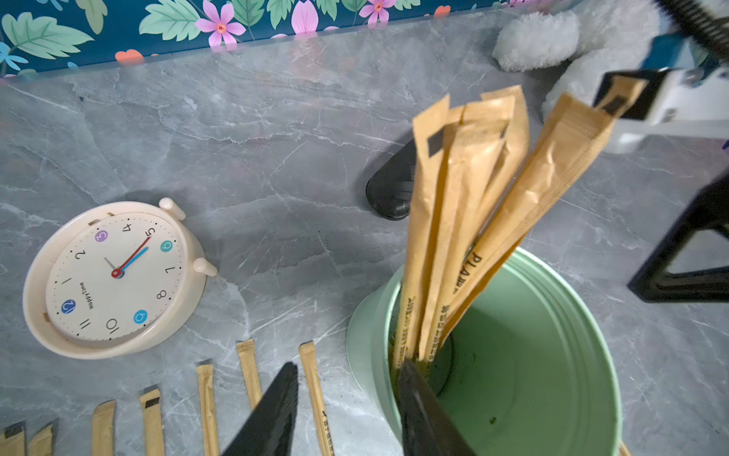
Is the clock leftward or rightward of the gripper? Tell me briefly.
Left.
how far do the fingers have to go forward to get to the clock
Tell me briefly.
12.0 centimeters forward.
